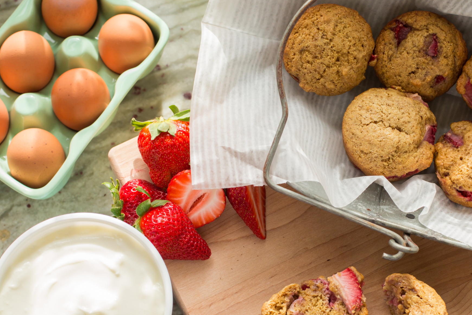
Does the brown egg at pixel (79, 98) measure less than 2cm from side to side?
No
What is the true length of the sliced strawberry wedge at pixel (195, 199), not its size in pixels? Roughly is fine.
Approximately 4cm.
Out of the white yogurt container at pixel (81, 309) and the brown egg at pixel (79, 98), which is closer in?
It's the white yogurt container.
Can you estimate how long the whole strawberry at pixel (165, 145) is? Roughly is fine.
About 6cm.
Verify: width of the whole strawberry at pixel (165, 145) > 9cm?
No
